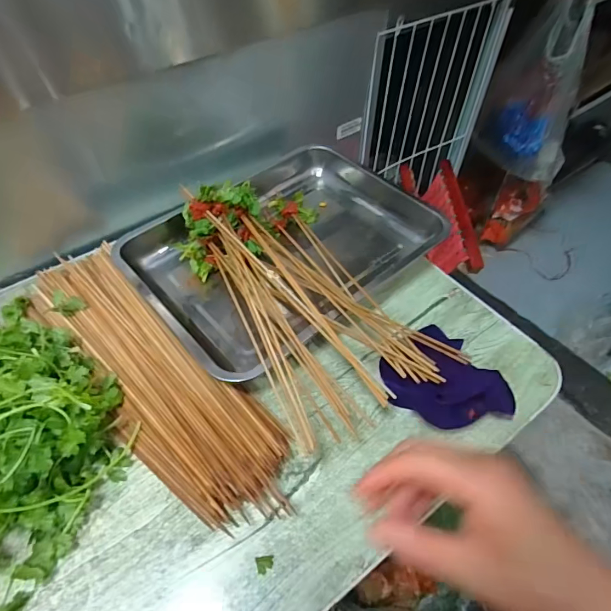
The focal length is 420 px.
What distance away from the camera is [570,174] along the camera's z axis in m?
2.40

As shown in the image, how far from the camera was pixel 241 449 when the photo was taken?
40.9 cm

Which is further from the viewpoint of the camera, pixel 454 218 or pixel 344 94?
pixel 454 218

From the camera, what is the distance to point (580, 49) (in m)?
1.22

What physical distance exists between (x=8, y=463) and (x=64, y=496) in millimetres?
56

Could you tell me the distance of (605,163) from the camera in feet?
7.58

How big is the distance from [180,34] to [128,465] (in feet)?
6.67

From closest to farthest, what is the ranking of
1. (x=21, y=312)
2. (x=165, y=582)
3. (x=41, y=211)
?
(x=165, y=582) → (x=21, y=312) → (x=41, y=211)

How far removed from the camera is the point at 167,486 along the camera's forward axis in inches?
15.91

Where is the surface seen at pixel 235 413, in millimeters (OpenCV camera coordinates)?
(-73, 114, 432)

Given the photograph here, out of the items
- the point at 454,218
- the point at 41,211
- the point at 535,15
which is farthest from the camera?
the point at 535,15

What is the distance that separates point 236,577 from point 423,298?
38.9 cm

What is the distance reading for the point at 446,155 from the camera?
108.3 centimetres

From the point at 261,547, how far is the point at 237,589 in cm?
3.8

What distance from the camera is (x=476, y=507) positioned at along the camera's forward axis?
0.714 feet

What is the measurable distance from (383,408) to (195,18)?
1.97 metres

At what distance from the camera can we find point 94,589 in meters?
0.35

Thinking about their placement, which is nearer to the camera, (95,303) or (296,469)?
(296,469)

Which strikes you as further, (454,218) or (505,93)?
(505,93)

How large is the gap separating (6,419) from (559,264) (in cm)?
207.3

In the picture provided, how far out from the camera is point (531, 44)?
128.6 cm

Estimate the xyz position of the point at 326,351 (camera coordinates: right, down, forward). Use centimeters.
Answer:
(2.5, 5.7, 50.3)

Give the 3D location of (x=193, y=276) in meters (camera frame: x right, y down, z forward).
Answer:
(-0.153, -0.039, 0.579)
